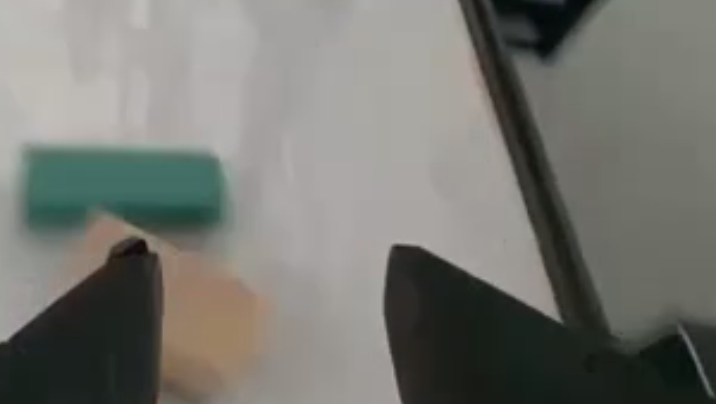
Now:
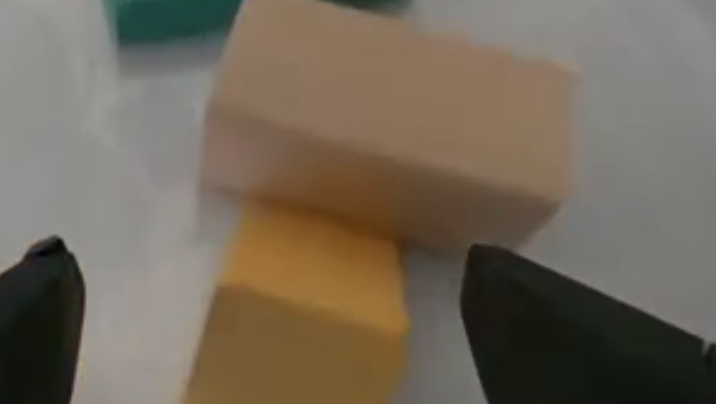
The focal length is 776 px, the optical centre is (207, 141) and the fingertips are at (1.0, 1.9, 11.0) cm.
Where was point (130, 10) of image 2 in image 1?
[34, 207]
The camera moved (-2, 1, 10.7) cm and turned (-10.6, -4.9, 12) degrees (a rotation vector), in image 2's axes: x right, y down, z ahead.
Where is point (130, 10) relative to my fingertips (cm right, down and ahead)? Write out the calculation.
Same point in image 1: (34, 207)
Lens distortion: small
With the camera's turn undone = (34, 207) rotated by (10.6, 4.9, -12) degrees = (105, 91)
Shift in y = 91 - 10 = 81 px
Pixels from centre = 91 - 141 = -50 px
Depth = (focal length * move down - pixels from centre * move ahead) / shift = (776 * 1 - (-50) * 10.7) / 81 = (776 - (-535)) / 81 = 1311 / 81 = 16.2 cm
Right of the camera = (x - centre x) * depth / focal length = (130 - 207) * 16.2 / 776 = -1.6 cm
Down from the camera = (y - centre y) * depth / focal length = (10 - 141) * 16.2 / 776 = -2.7 cm
From the fingertips = (right, down, depth) - fingertips = (-1.6, -2.7, 16.2) - (1.0, 1.9, 11.0) = (-2.6, -4.6, 5.2) cm
Is that point where the fingertips would close? no
